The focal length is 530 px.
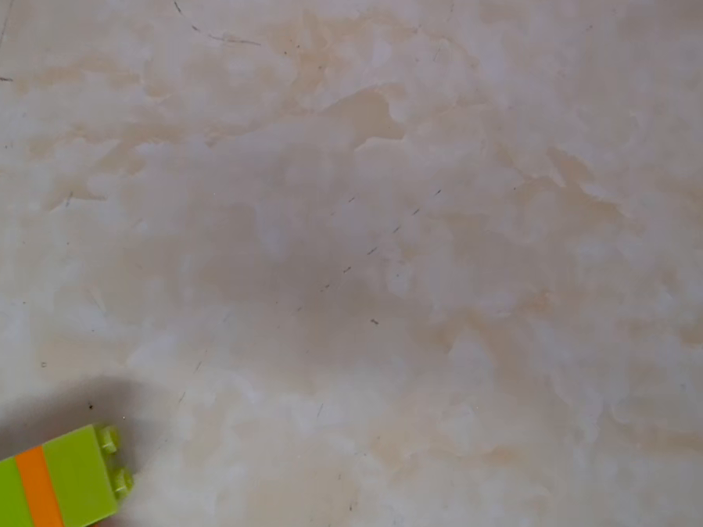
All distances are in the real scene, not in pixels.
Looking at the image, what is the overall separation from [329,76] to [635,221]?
17.8cm

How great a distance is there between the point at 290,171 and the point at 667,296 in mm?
206

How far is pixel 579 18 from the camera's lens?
334 mm

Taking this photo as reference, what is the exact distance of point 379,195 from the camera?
0.273 meters

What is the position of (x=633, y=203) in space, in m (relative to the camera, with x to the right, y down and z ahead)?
(0.146, -0.029, 0.314)

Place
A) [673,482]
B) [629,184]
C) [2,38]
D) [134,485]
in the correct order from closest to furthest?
[134,485] < [2,38] < [673,482] < [629,184]

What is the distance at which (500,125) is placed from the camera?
0.994 ft

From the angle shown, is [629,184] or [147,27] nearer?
[147,27]

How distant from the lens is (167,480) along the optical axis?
0.699 ft

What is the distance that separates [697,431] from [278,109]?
25.8 centimetres

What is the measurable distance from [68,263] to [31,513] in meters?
0.101

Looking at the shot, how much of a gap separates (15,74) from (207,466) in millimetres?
195

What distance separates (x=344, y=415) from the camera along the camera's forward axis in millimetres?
242

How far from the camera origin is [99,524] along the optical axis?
20.1 cm

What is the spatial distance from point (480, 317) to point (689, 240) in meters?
0.129

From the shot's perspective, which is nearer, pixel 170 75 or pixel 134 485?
pixel 134 485

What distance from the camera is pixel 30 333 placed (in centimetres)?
21.0

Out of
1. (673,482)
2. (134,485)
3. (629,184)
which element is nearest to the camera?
(134,485)

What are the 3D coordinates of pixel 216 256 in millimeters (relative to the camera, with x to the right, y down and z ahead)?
(-66, -3, 242)

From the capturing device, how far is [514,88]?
31.1 cm

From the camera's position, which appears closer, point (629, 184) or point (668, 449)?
point (668, 449)

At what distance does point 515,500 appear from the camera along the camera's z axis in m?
0.257

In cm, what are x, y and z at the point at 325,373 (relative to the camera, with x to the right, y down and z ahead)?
(-1.4, 4.8, 24.4)
